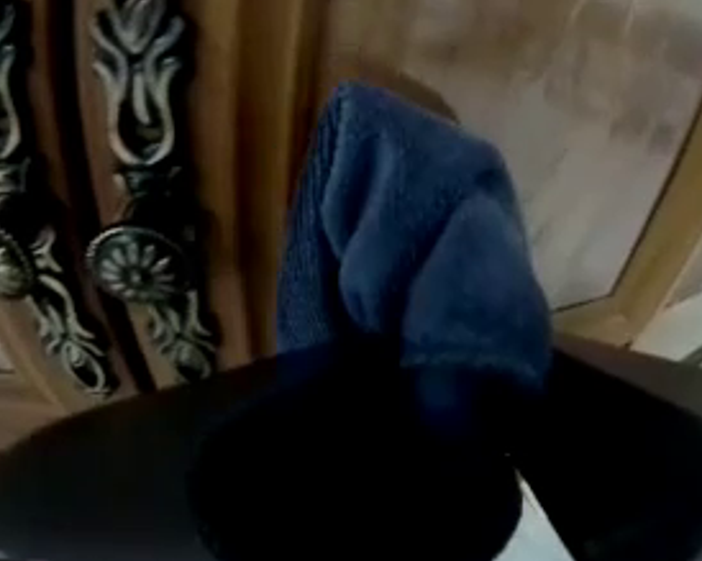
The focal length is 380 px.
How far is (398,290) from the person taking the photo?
0.084 m

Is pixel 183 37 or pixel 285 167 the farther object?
pixel 285 167

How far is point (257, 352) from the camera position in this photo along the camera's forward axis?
142mm

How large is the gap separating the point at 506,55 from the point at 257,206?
79mm

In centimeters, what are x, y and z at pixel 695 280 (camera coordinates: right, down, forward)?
(64.2, 4.9, 57.7)

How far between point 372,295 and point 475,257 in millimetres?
24

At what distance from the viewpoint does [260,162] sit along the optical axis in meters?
0.092

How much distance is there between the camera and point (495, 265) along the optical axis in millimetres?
76

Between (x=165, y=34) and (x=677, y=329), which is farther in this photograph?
(x=677, y=329)

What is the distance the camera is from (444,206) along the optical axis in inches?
3.18

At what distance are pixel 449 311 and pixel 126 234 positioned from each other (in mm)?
66

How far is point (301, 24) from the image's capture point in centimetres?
7.2

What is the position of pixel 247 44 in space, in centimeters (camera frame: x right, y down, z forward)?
(-2.4, -4.7, 7.1)

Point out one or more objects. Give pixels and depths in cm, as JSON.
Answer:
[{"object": "dark blue cloth", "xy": [403, 224], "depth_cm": 8.0}]

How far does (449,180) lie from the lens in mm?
82

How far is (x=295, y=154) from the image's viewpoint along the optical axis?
0.309 feet

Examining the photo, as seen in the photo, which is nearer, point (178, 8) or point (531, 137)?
point (178, 8)

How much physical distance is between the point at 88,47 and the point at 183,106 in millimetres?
23
